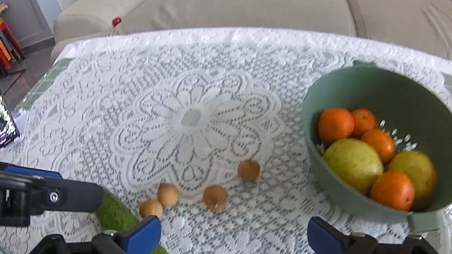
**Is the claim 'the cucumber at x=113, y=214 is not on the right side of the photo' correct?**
Yes.

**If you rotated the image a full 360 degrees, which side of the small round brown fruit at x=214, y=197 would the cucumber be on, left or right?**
Left.

